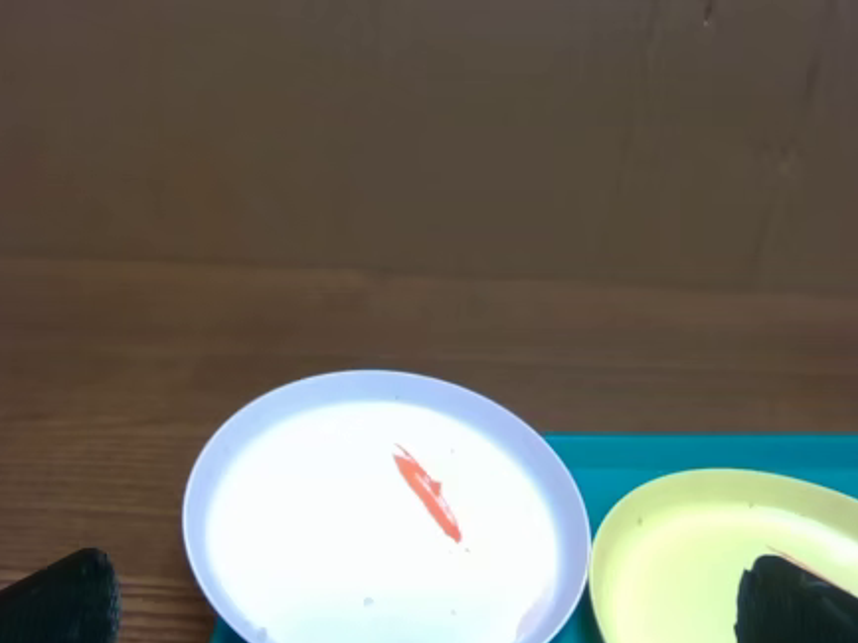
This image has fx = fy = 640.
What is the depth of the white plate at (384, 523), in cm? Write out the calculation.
Physical span ≈ 17.6 cm
Opposite edges: (184, 533), (588, 533)
Span in the image = 588 - 184 = 404 px
Depth = focal length * physical span / span in the image = 640 * 17.6 / 404 = 27.9 cm
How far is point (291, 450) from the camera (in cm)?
32.8
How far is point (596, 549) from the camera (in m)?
0.289
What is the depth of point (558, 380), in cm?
45.3
